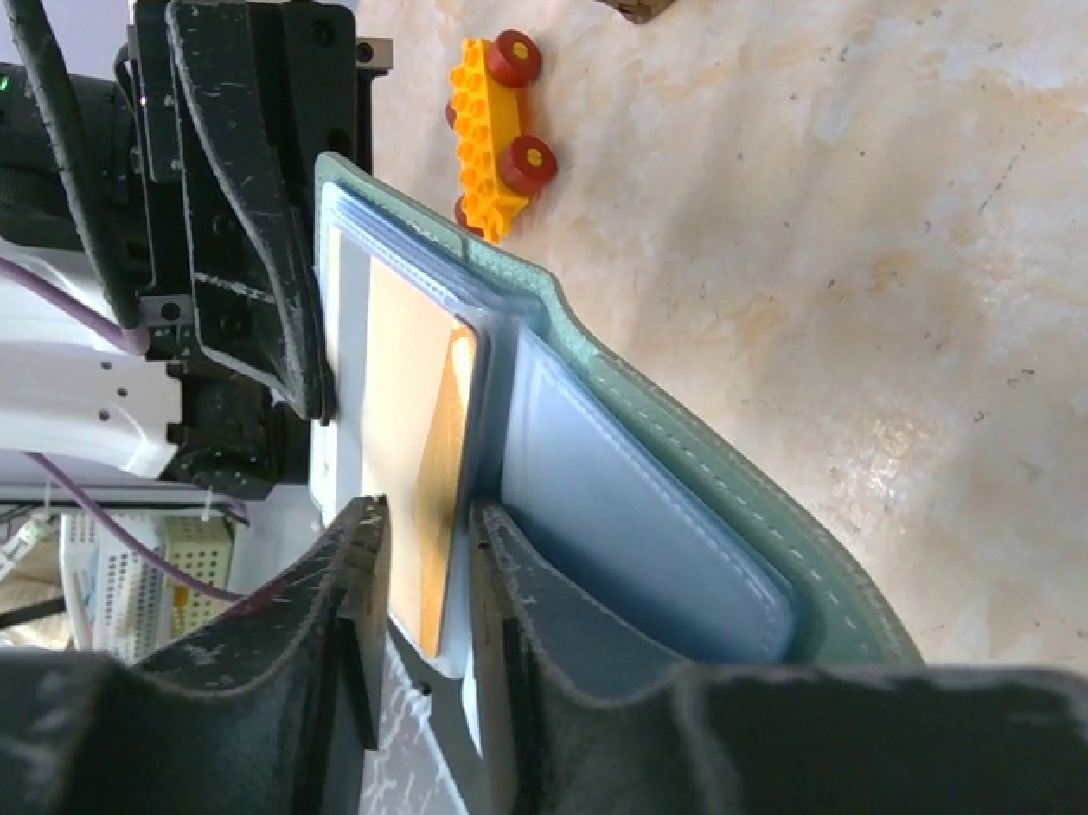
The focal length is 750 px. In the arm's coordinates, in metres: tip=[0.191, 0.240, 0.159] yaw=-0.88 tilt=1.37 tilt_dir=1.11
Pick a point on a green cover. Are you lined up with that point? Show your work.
Green cover: at (853, 632)
Going straight down, the gripper lands at: (425, 508)
Offset right in the picture ≈ 0.084 m
Offset up in the picture ≈ -0.020 m
Picture right, in the arm's axes = (cos(yaw), sin(yaw)) = (cos(-0.88), sin(-0.88)) = (0.637, -0.771)
Picture up, in the arm's axes = (-sin(yaw), cos(yaw)) = (0.771, 0.637)
Move = offset right × picture right + offset up × picture up = 0.084 × (0.637, -0.771) + (-0.020) × (0.771, 0.637) = (0.038, -0.078) m
Goal = tip + move = (0.191, 0.240) + (0.038, -0.078) = (0.229, 0.162) m
Distance to move = √(0.038² + (-0.078)²) = 0.087 m
Lined up (within 0.02 m)? 0.087 ≥ 0.02, so no
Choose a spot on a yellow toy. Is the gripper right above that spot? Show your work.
Yellow toy: at (505, 158)
Going straight down, the gripper lands at: (425, 508)
Offset right in the picture ≈ -0.144 m (as if seen from straight overhead; perspective puts the point's pixel right of the landing spot)
Offset up in the picture ≈ 0.189 m
Picture right, in the arm's axes = (cos(yaw), sin(yaw)) = (cos(-0.88), sin(-0.88)) = (0.637, -0.771)
Picture up, in the arm's axes = (-sin(yaw), cos(yaw)) = (0.771, 0.637)
Move = offset right × picture right + offset up × picture up = -0.144 × (0.637, -0.771) + 0.189 × (0.771, 0.637) = (0.054, 0.231) m
Goal = tip + move = (0.191, 0.240) + (0.054, 0.231) = (0.245, 0.471) m
Distance to move = √(0.054² + 0.231²) = 0.237 m
Lined up (within 0.02 m)? 0.237 ≥ 0.02, so no
